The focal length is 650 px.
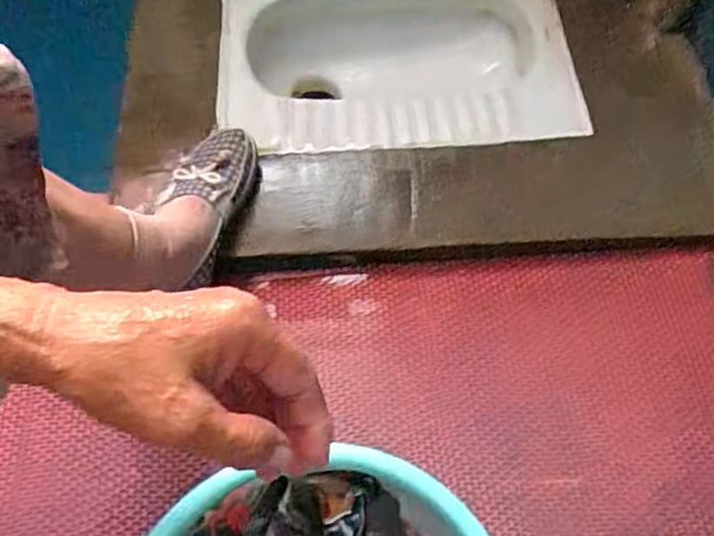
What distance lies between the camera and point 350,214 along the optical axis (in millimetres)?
796

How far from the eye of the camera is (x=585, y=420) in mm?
717

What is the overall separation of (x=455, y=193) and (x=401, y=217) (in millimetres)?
74

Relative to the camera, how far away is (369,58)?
3.279 ft

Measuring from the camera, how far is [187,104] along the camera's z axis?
897 millimetres

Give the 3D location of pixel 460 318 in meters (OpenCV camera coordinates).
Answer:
(0.121, 0.059, 0.764)

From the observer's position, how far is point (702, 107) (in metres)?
0.810

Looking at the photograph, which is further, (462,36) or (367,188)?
(462,36)

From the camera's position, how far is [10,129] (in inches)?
15.91

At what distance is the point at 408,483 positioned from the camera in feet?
1.876

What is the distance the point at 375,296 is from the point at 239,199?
0.195m

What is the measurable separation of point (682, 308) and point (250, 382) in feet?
2.060

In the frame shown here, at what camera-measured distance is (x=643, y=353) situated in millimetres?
746

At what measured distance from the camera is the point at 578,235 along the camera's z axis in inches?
30.94

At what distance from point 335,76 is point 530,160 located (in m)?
0.363

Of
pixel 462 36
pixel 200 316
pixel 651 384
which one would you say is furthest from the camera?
pixel 462 36

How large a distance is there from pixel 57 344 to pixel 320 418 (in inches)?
4.75

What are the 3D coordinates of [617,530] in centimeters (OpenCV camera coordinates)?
(26.3, 26.4, 66.6)

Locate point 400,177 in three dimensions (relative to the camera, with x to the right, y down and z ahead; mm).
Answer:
(55, -114, 814)

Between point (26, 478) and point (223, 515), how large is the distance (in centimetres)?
26.6

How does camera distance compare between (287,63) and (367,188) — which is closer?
(367,188)

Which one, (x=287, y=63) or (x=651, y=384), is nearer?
(x=651, y=384)

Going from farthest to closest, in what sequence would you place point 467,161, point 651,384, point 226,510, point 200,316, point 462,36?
point 462,36, point 467,161, point 651,384, point 226,510, point 200,316
